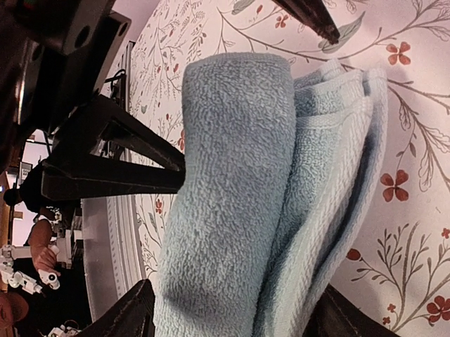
Where does the towel near [240, 110] sit relative to the end effector, in its frame, along all three axes? Tell me briefly.
=> 0.004 metres to the right, 0.068 metres up and 0.031 metres forward from the fingertips.
